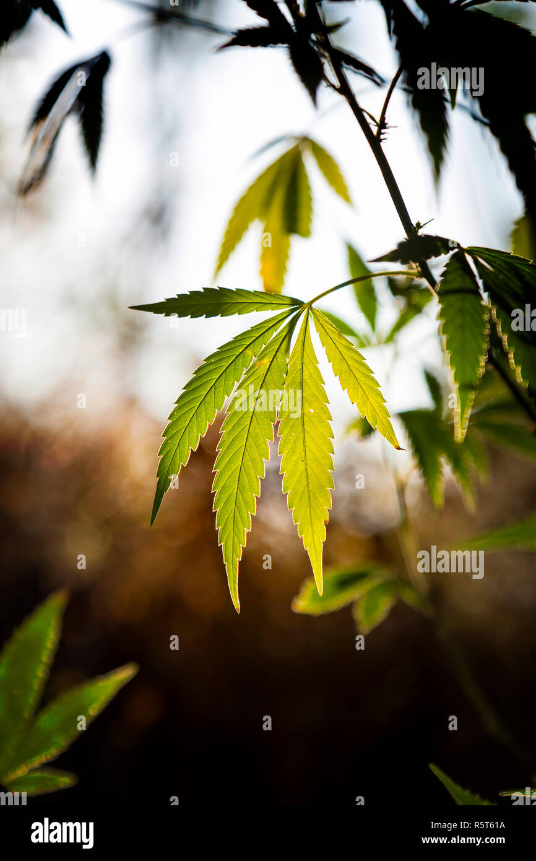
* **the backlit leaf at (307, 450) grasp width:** 2 cm
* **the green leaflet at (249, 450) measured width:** 2 cm
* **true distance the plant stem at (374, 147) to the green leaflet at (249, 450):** 11 cm
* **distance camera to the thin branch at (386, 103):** 18 cm
